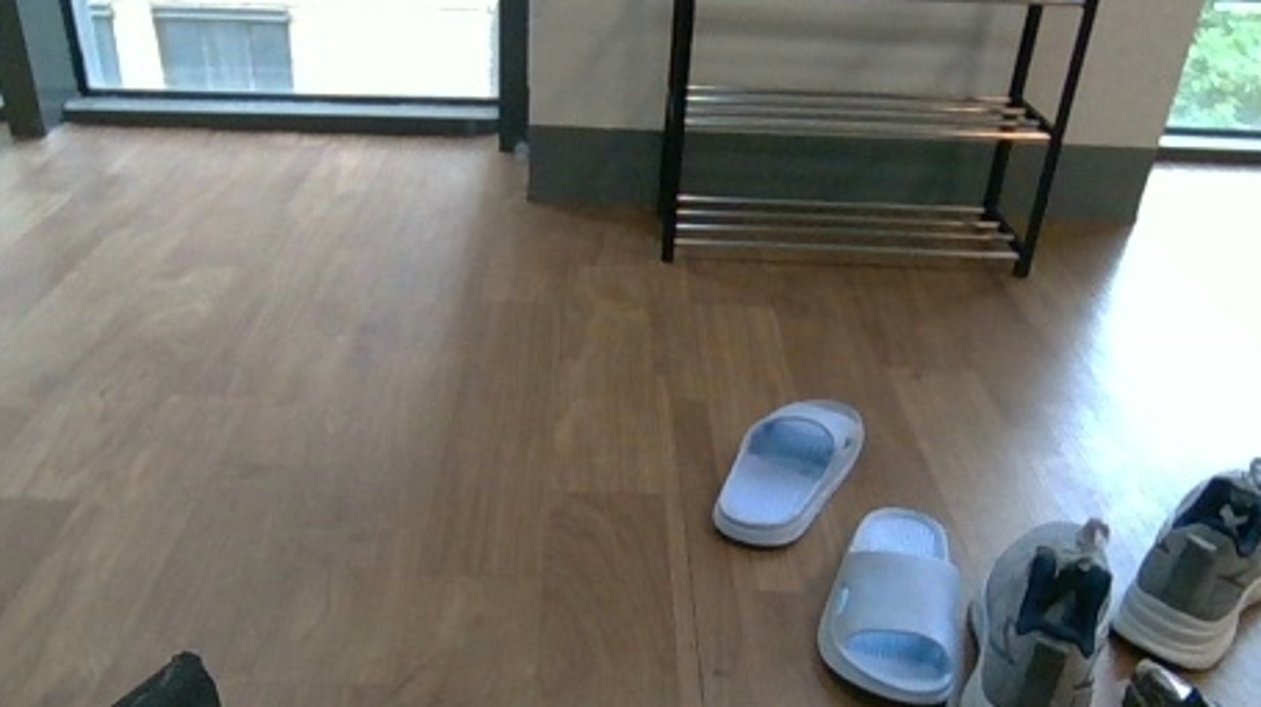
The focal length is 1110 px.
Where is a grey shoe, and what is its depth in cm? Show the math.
Position in the image: (1043, 600)
Edges: (977, 638), (1098, 654)
Size in pixels = sqrt((1098 - 977)^2 + (654 - 638)^2) = 122 px
Actual size ≈ 8.4 cm
Distance from the camera = focal length * actual size / size in pixels = 1110 * 8.4 / 122 = 76.4 cm
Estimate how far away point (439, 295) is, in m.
1.409
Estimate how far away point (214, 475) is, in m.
1.050
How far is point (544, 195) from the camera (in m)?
1.649
